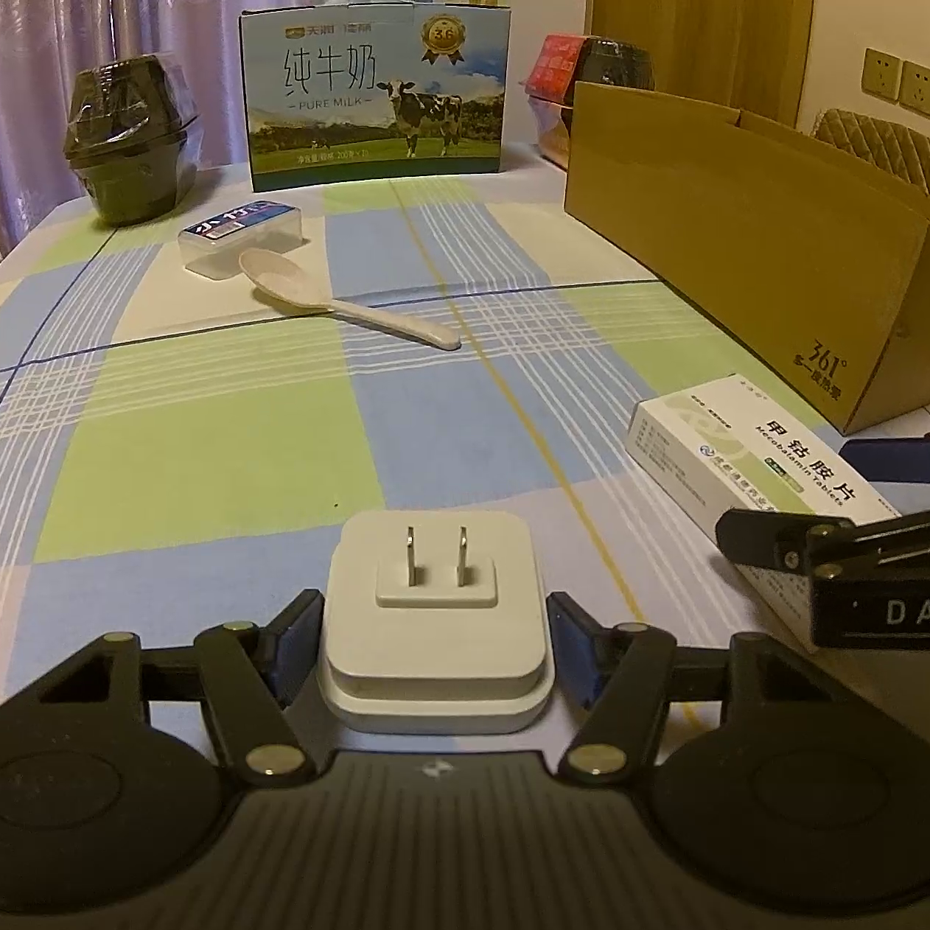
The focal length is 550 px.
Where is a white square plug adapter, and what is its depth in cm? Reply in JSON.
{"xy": [435, 628], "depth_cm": 13.1}
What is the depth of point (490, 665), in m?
0.124
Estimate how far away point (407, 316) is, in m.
0.305
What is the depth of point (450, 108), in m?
0.496
